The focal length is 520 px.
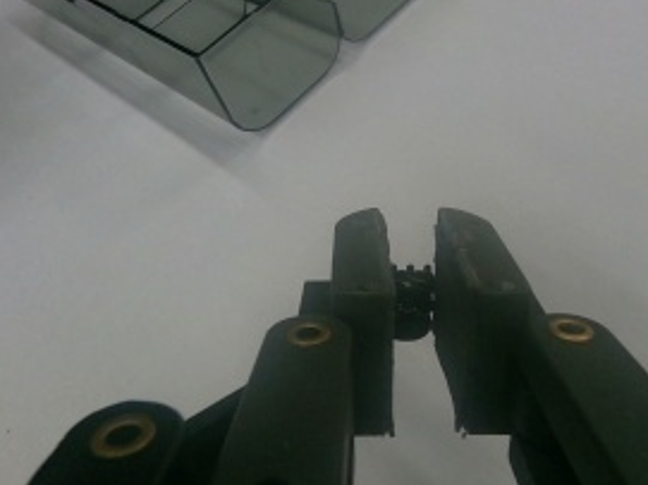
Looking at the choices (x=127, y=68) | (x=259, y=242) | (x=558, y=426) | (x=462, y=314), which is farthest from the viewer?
(x=127, y=68)

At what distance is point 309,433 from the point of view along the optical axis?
2.19 inches

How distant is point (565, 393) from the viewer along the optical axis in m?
0.059

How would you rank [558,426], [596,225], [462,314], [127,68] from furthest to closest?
[127,68] → [596,225] → [462,314] → [558,426]

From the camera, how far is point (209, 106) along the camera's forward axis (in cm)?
20.5

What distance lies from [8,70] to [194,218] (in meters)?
0.164

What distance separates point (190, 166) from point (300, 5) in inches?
2.93

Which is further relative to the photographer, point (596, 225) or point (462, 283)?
point (596, 225)

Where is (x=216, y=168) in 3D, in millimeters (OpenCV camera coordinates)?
(-41, -29, 210)

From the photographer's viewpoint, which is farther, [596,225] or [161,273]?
[161,273]

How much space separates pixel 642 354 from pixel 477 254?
83 mm

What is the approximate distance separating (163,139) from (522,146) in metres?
0.145

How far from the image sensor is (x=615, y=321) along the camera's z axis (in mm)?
139

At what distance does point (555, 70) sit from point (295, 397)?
0.183 metres

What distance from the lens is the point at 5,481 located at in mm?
161

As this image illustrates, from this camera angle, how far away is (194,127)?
8.89 inches

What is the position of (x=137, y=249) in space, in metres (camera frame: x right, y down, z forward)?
(-0.067, 0.003, 0.197)

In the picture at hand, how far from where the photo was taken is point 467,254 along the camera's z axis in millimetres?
84

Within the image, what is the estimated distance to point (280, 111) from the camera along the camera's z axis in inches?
8.42

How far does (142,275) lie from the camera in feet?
0.622

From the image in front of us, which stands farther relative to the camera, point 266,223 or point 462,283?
point 266,223

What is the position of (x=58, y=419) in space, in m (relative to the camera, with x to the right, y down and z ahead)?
(-0.082, 0.055, 0.168)
